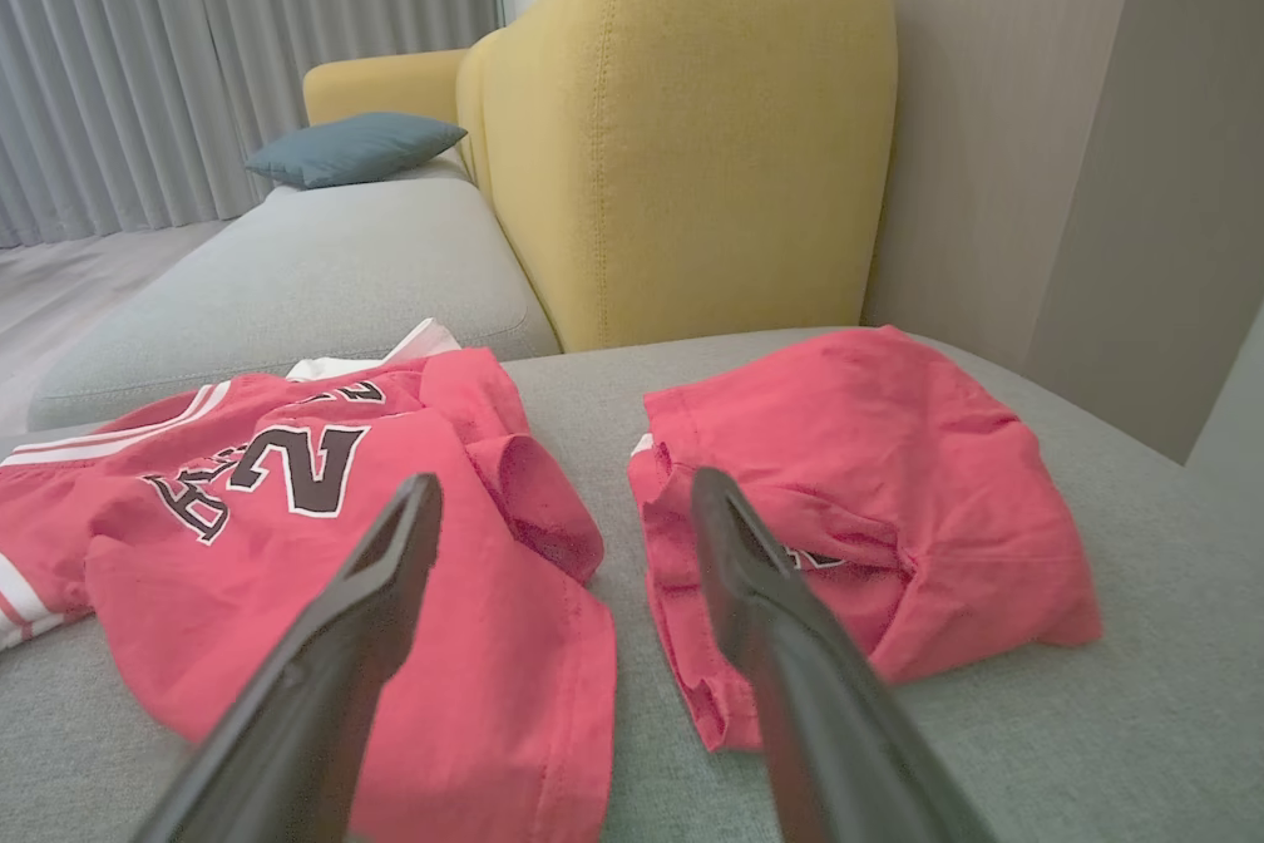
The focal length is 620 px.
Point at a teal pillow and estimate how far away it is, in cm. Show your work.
Position in the image: (352, 151)
Edges: (259, 173), (457, 126)
Apparent size = √((457 − 259)² + (173 − 126)²) = 204 px
Physical size ≈ 54.9 cm
Depth = focal length × physical size / apparent size = 620 × 54.9 / 204 = 166.9 cm
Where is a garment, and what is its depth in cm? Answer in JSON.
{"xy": [883, 462], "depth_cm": 22.2}
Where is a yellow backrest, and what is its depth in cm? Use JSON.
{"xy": [676, 104], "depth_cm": 51.0}
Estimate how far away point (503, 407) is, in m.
0.294
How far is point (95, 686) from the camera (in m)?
0.224
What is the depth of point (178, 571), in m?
0.241
